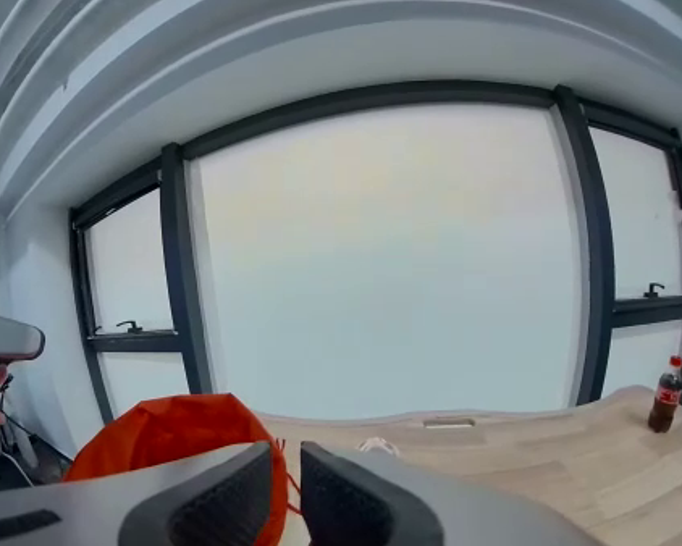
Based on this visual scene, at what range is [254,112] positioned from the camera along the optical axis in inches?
34.72

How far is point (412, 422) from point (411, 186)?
0.751 metres

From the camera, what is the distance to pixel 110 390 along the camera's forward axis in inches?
39.00

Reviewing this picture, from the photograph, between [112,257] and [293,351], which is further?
[112,257]

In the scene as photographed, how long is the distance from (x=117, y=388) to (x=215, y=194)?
4.323 ft

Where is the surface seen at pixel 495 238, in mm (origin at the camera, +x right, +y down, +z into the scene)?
(549, -137, 851)

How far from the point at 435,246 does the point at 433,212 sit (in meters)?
0.118

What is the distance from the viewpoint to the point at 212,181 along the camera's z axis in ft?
3.195

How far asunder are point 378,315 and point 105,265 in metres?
1.495

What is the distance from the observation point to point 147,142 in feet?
2.701

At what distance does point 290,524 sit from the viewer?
228mm

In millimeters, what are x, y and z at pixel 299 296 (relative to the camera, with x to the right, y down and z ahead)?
(-153, 87, 911)

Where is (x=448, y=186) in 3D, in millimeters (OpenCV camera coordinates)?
(385, -311, 874)

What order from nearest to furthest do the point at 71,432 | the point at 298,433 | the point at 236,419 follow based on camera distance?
the point at 236,419, the point at 298,433, the point at 71,432

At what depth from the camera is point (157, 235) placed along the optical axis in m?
0.960

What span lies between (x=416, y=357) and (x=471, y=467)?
20.67 inches

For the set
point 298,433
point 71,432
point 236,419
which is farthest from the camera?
point 71,432

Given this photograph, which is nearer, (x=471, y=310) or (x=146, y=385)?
(x=471, y=310)

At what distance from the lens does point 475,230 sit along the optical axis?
33.83 inches

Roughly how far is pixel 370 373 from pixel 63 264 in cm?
187.1

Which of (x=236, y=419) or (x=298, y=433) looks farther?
(x=298, y=433)

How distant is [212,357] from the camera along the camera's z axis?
951 millimetres

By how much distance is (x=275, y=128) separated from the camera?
0.933 meters
